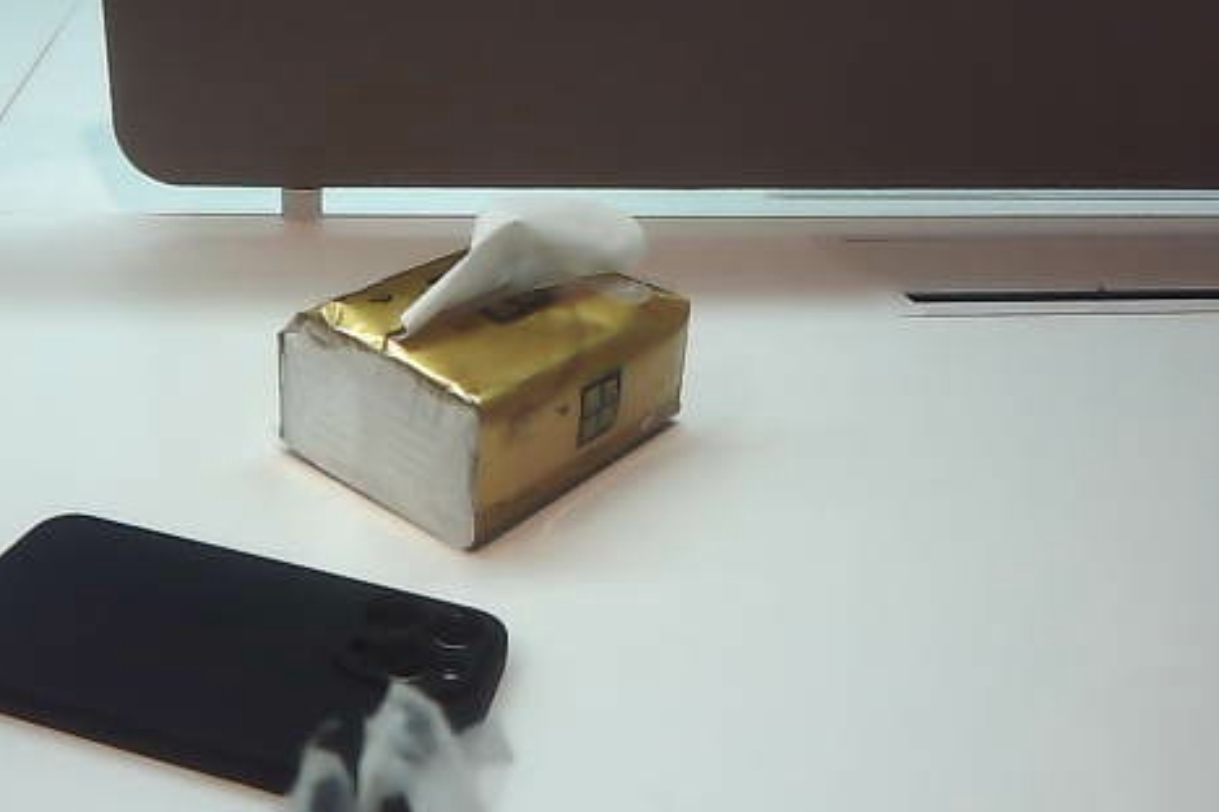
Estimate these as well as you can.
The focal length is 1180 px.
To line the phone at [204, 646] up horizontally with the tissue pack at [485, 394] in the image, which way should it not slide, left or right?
Left.
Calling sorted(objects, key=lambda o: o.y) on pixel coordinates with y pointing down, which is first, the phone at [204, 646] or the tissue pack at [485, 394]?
The tissue pack.
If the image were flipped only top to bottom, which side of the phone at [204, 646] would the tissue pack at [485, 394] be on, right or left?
Right.
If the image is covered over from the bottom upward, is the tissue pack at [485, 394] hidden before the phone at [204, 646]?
No.
